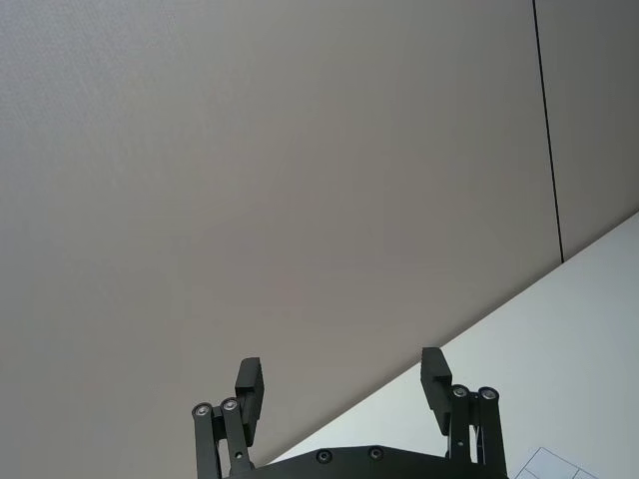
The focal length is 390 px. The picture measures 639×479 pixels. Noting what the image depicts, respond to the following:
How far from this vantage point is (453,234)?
48.0cm

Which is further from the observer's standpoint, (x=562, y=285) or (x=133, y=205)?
(x=562, y=285)

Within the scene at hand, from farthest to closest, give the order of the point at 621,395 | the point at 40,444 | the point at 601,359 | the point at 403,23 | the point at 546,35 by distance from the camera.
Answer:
the point at 546,35 > the point at 403,23 > the point at 601,359 > the point at 621,395 > the point at 40,444

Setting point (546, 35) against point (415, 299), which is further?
point (546, 35)

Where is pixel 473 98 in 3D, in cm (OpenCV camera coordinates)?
(18.1, -16.7, 45.5)

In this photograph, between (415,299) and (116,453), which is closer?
(116,453)

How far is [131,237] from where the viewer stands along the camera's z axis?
0.958ft

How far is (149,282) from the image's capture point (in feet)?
1.00

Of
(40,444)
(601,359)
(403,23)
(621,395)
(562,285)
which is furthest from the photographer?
(562,285)

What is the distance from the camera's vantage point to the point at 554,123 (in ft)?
1.80

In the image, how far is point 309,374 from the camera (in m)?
0.40

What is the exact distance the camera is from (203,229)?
31.9 centimetres

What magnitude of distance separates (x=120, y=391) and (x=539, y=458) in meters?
0.32

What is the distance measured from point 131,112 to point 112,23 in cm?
5.7

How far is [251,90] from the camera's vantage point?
0.32 metres

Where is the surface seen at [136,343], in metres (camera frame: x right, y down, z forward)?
(-0.144, 0.081, 0.309)

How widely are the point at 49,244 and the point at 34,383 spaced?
0.10 meters

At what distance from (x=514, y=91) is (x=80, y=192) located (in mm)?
494

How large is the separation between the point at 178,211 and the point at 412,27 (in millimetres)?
291

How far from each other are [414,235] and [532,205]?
0.764 feet

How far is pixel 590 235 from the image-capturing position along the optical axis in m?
0.65

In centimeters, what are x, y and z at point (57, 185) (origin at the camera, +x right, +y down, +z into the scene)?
(-17.6, -3.8, 26.2)

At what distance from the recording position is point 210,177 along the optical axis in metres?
0.31
